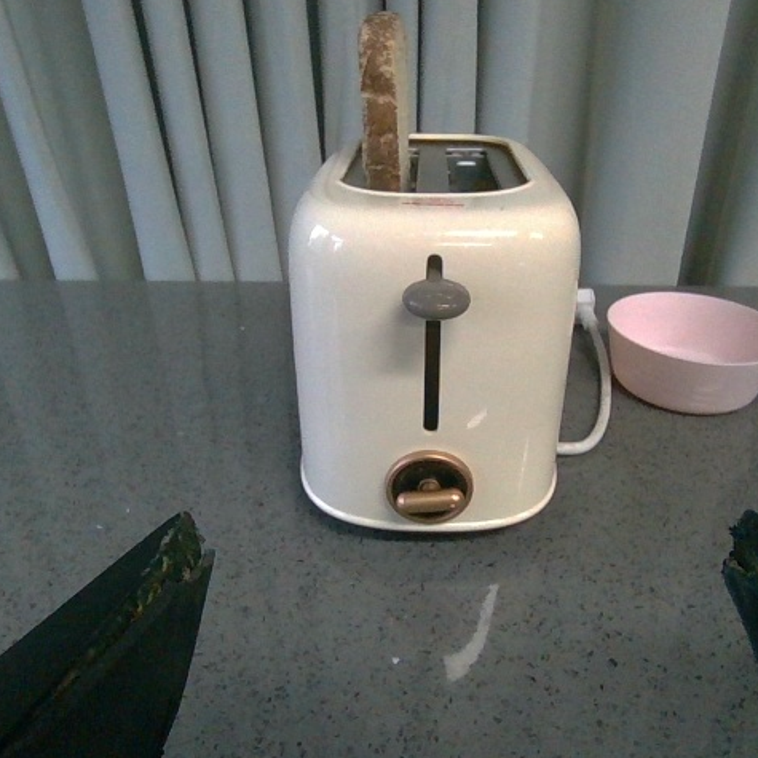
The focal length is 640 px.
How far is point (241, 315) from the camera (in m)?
0.56
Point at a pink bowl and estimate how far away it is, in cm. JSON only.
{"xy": [715, 374], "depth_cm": 38.6}
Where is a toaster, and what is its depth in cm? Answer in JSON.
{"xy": [433, 291], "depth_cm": 22.0}
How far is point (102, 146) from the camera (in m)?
0.59
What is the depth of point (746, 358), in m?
0.45
